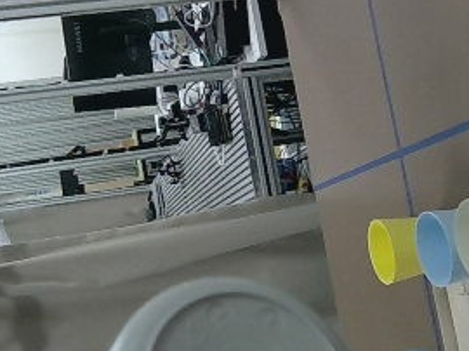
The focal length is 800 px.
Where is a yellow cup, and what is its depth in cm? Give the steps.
Pixel: (393, 254)
Edges: (390, 219), (398, 281)
Apparent size = √((398 - 390)² + (281 - 219)²) = 63 px
True size ≈ 7.2 cm
Distance from the camera = focal length · true size / apparent size = 800 · 7.2 / 63 = 91.4 cm
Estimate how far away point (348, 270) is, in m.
1.338
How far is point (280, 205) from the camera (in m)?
2.012
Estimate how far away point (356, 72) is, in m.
1.174
